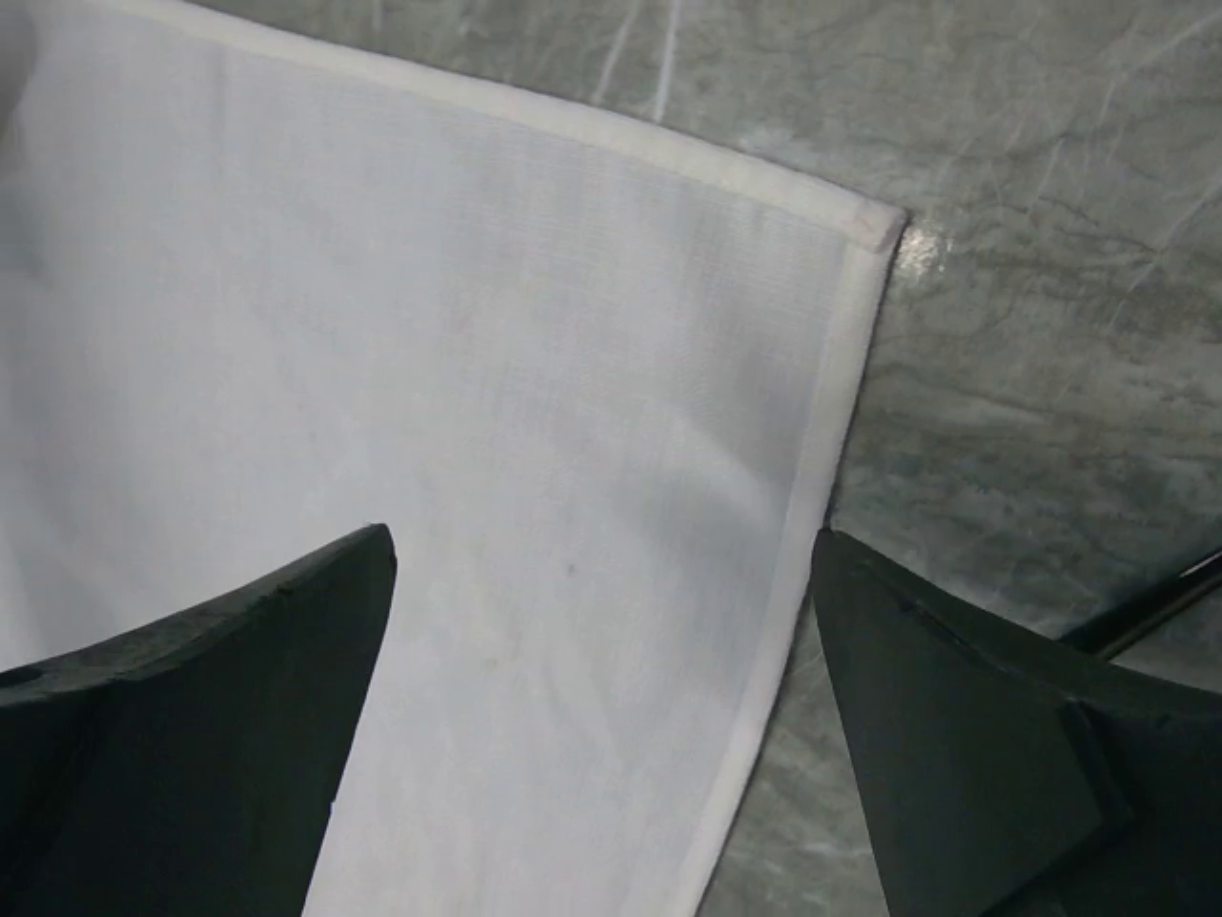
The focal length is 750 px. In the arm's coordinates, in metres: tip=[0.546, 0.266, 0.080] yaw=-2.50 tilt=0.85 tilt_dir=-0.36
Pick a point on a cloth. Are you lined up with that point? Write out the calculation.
Cloth: pixel (325, 291)
Going straight down, the gripper lands at: (716, 491)
Offset right in the image ≈ -0.146 m
Offset up in the image ≈ 0.053 m
Image right, in the arm's axes = (cos(yaw), sin(yaw)) = (cos(-2.50), sin(-2.50)) = (-0.801, -0.598)
Image up, in the arm's axes = (-sin(yaw), cos(yaw)) = (0.598, -0.801)
Move = offset right * image right + offset up * image up = -0.146 * (-0.801, -0.598) + 0.053 * (0.598, -0.801) = (0.149, 0.045) m
Target = tip + move = (0.546, 0.266) + (0.149, 0.045) = (0.695, 0.311) m
Distance to move = sqrt(0.149^2 + 0.045^2) = 0.156 m
Lined up (within 0.02 m)? 0.156 >= 0.02, so no
